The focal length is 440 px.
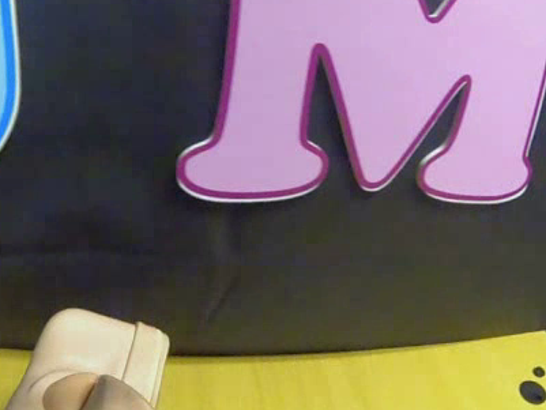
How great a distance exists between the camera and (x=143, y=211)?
0.352 meters

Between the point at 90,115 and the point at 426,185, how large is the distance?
29.5 cm

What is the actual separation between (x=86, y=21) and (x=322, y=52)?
0.528 feet

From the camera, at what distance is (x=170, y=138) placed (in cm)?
31.4

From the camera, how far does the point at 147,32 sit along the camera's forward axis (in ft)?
0.868

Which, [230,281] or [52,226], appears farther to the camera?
[230,281]

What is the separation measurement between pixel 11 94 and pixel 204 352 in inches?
17.21

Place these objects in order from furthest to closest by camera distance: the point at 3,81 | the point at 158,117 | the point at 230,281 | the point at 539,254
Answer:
the point at 539,254 > the point at 230,281 > the point at 158,117 > the point at 3,81

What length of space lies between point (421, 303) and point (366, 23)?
0.397 metres

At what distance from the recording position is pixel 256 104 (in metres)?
0.312

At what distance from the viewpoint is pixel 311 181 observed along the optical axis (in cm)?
36.5

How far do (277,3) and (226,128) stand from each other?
111 mm

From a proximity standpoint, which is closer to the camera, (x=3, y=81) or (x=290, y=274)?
(x=3, y=81)

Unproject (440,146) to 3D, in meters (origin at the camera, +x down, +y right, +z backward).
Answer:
(-0.063, 0.151, -0.374)

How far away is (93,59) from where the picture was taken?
0.265 m

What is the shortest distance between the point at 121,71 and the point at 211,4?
80mm

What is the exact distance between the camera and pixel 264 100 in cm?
31.2

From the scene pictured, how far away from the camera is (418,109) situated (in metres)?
0.346

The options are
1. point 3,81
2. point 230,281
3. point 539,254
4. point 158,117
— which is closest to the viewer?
point 3,81

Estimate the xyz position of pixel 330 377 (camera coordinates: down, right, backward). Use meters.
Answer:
(0.270, 0.089, -0.577)

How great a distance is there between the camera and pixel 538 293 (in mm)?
589

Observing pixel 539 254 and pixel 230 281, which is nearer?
pixel 230 281

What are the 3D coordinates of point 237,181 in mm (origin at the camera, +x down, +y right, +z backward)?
(-21, -27, -349)
